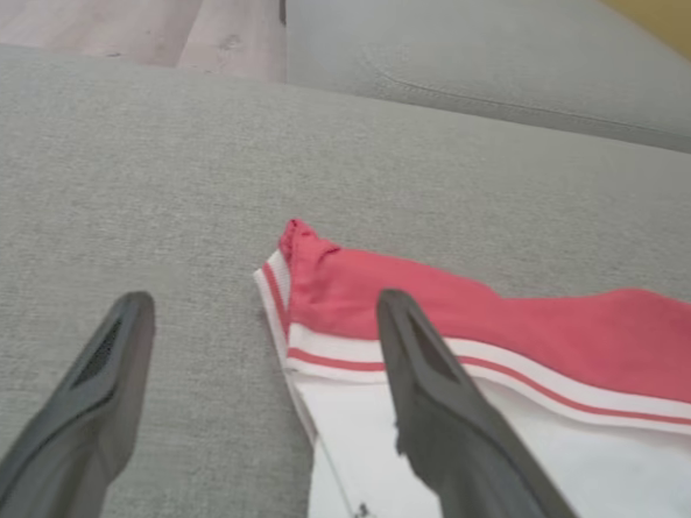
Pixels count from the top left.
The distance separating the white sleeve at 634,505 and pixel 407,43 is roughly 571 millimeters.
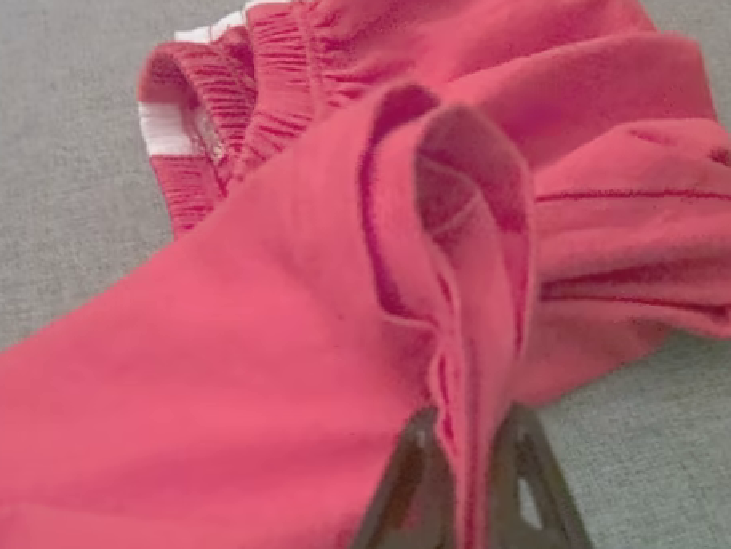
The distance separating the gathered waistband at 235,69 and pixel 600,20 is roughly 115 millimeters.
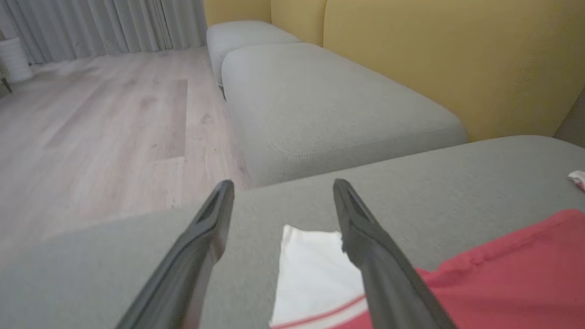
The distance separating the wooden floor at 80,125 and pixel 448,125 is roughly 1835 millimeters.
